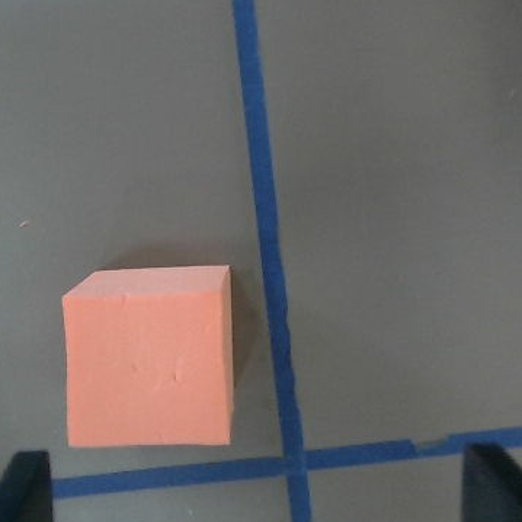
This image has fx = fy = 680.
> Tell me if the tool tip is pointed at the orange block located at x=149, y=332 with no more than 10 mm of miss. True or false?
False.
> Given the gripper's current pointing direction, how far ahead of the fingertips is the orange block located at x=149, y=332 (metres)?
0.09
